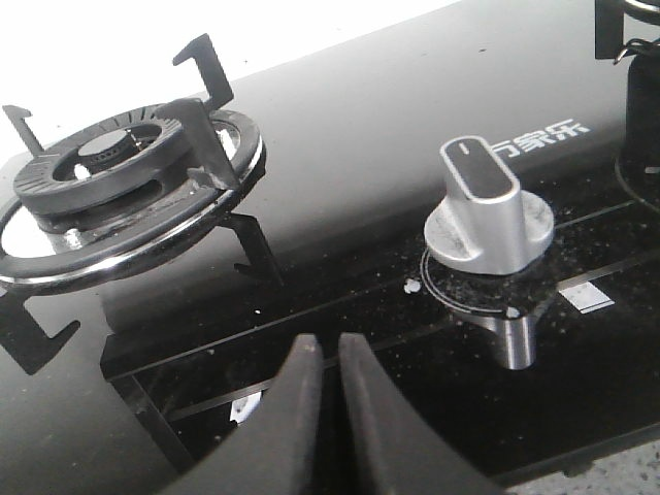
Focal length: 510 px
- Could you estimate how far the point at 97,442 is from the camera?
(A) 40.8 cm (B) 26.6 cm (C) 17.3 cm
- (C) 17.3 cm
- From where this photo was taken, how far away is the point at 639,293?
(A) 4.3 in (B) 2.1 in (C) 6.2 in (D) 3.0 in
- (C) 6.2 in
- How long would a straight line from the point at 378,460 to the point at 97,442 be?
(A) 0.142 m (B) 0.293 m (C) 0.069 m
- (A) 0.142 m
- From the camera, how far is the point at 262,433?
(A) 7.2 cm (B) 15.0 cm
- (A) 7.2 cm
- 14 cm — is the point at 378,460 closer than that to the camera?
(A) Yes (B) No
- (A) Yes
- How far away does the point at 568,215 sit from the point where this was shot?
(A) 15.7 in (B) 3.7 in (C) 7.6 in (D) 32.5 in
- (C) 7.6 in
